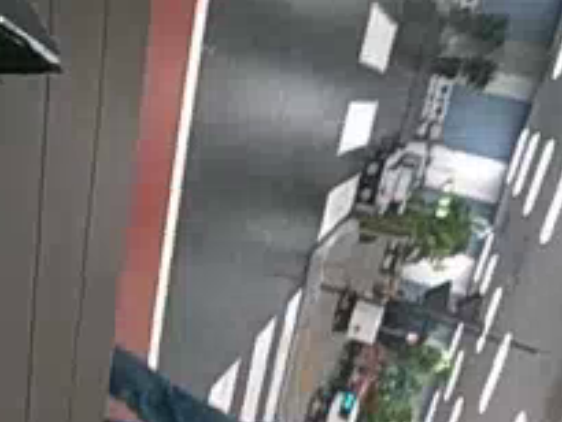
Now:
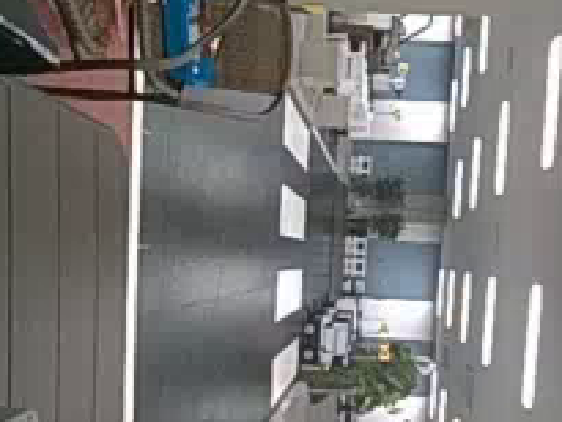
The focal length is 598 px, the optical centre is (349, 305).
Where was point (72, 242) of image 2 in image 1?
[67, 42]
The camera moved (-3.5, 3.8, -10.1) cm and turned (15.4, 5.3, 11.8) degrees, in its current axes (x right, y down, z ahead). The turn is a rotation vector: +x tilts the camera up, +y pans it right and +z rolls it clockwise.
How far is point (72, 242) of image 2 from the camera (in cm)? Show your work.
Same point in image 1: (67, 42)
Lens distortion: small
Corrected for the turn = (67, 42) rotated by (-15.4, -5.3, -11.8) degrees = (-14, 274)
Disparity in x = -14 - 72 = -86 px
Pixels from centre = -14 - 349 = -363 px
Depth = (focal length × move right - pixels from centre × move ahead) / disparity = (598 × (-3.5) - (-363) × (-10.1)) / (-86) = (-2093 - 3666.3) / (-86) = -5759.3 / (-86) = 67.0 cm
